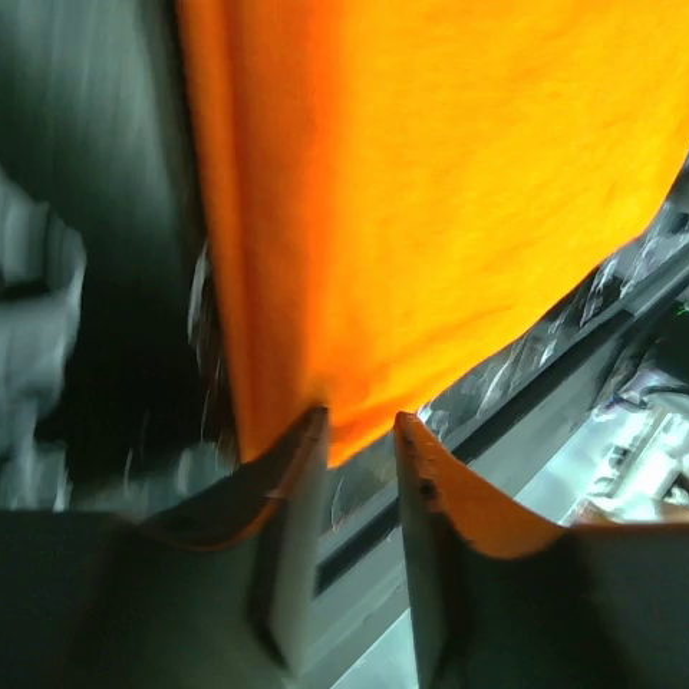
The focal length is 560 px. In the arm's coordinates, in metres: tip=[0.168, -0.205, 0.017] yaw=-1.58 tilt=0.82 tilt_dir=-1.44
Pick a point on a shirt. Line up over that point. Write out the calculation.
Shirt: at (448, 185)
Going straight down, the gripper lands at: (345, 413)
Gap right in the image ≈ 0.028 m
Gap up in the image ≈ 0.058 m
Image right, in the arm's axes = (cos(yaw), sin(yaw)) = (cos(-1.58), sin(-1.58)) = (-0.009, -1.000)
Image up, in the arm's axes = (-sin(yaw), cos(yaw)) = (1.000, -0.009)
Move = gap right × image right + gap up × image up = 0.028 × (-0.009, -1.000) + 0.058 × (1.000, -0.009) = (0.058, -0.029) m
New position = tip + move = (0.168, -0.205) + (0.058, -0.029) = (0.226, -0.234) m
Length of the move = √(0.058² + (-0.029)²) = 0.065 m
Lined up to begin with (within 0.02 m)? 0.065 ≥ 0.02, so no
